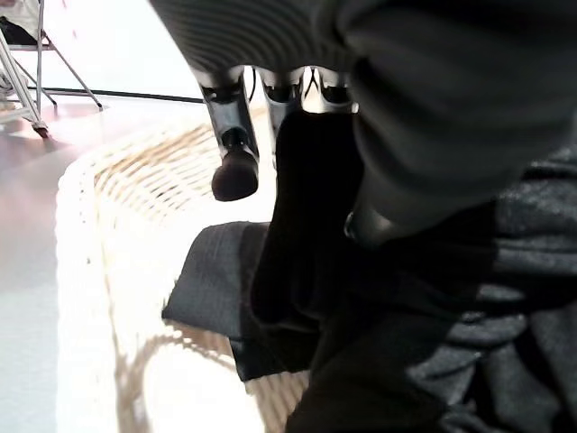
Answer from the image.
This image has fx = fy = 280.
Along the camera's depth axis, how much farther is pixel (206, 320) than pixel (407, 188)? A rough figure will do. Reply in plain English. Just about 12 cm.
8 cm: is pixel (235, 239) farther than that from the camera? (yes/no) Yes
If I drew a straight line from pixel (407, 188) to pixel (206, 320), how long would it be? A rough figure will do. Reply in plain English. roughly 17 cm
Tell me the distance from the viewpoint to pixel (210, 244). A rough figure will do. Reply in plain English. Roughly 20 cm from the viewpoint.
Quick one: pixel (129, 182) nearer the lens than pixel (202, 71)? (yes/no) No
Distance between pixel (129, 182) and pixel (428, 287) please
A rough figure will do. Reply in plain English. Around 23 cm, point to point.
